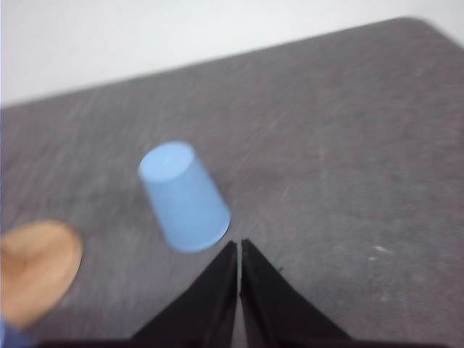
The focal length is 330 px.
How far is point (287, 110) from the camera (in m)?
0.533
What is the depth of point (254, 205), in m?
0.407
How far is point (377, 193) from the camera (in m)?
0.384
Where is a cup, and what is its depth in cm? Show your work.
Position in the image: (189, 206)
Edge pixels: (153, 148), (209, 246)
Apparent size = √((209 − 153)² + (246 − 148)²) = 113 px
True size ≈ 12.6 cm
Distance = focal length × true size ÷ apparent size = 330 × 12.6 ÷ 113 = 36.8 cm
